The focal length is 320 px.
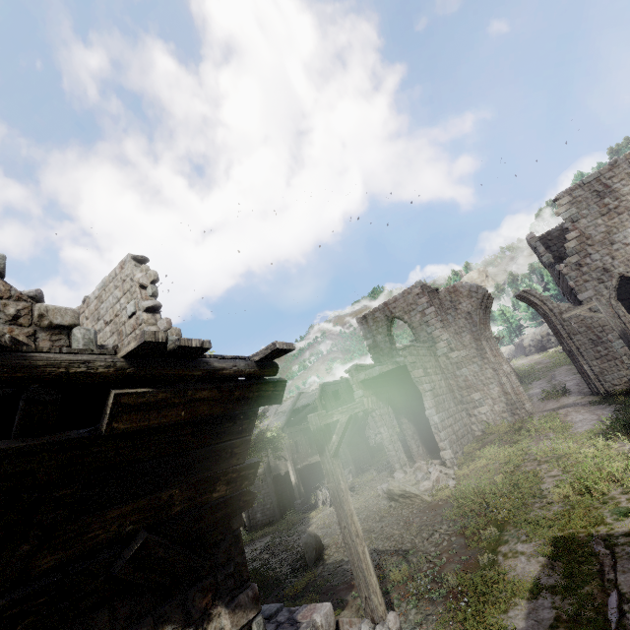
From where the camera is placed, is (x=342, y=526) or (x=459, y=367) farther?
(x=459, y=367)

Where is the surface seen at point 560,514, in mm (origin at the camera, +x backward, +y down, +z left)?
(-8336, 5275, -6499)

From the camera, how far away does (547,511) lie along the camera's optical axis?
8.65m

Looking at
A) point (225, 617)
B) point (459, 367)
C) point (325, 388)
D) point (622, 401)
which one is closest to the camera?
point (225, 617)

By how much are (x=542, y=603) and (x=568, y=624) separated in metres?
0.60

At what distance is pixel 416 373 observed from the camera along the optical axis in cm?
1722

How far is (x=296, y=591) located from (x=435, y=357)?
15.1 metres

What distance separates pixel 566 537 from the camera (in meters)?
7.36

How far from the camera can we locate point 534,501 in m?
9.46

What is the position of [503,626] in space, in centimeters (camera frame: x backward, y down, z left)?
(-558, 552, -334)

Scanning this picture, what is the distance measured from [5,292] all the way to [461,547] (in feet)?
38.9

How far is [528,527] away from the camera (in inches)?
321

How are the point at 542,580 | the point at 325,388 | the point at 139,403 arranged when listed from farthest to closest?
the point at 325,388, the point at 542,580, the point at 139,403

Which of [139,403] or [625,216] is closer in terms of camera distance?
[139,403]

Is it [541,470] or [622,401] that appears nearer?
[541,470]

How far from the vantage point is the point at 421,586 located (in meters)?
7.75

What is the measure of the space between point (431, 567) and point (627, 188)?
2090 cm

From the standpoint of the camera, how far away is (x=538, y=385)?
992 inches

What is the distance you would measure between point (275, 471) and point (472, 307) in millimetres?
19048

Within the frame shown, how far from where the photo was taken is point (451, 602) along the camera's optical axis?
6914 mm

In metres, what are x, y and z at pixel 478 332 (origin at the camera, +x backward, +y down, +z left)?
(-20.25, 1.11, -10.54)

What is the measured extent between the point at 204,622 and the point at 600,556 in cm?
769

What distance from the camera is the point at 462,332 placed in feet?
69.2
